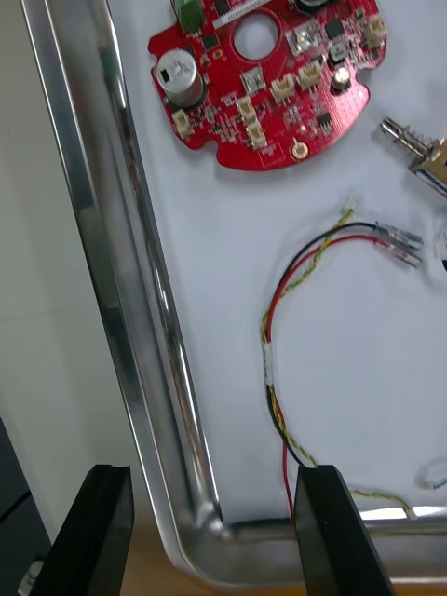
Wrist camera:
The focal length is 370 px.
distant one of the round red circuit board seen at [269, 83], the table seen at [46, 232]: the table
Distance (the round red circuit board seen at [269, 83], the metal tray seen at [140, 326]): 11.9 cm
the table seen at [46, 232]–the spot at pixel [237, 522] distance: 20.3 cm
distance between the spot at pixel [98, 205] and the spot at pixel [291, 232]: 8.7 cm
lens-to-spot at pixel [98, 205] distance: 15.2 cm
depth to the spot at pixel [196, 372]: 19.9 cm
